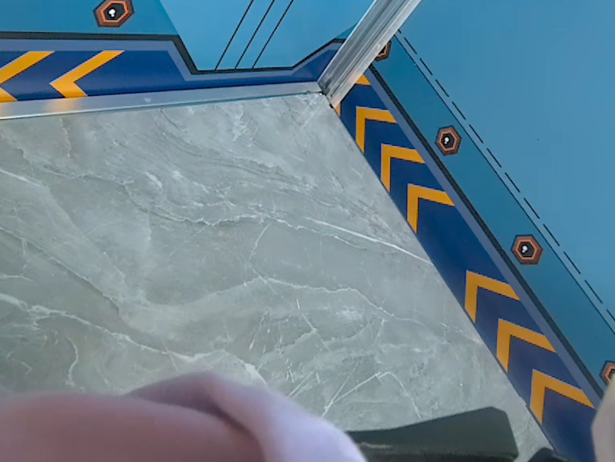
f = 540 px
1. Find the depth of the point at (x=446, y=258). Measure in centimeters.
90.5 cm
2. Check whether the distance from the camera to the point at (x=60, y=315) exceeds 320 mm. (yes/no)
yes
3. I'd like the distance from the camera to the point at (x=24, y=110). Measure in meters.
0.591 m
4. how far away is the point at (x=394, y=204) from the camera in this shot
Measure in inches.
34.2 in
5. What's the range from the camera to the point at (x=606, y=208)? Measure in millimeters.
717 mm
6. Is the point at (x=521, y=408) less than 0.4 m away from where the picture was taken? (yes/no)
no
